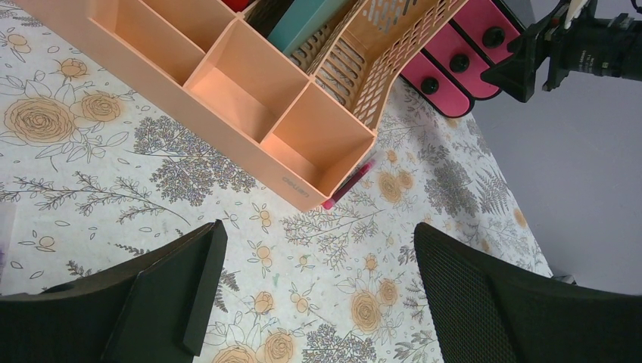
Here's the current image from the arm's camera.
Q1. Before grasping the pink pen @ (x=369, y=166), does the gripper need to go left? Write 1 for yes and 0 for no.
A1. 0

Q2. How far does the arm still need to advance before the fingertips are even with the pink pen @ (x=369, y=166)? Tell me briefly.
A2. Roughly 208 mm ahead of the tips.

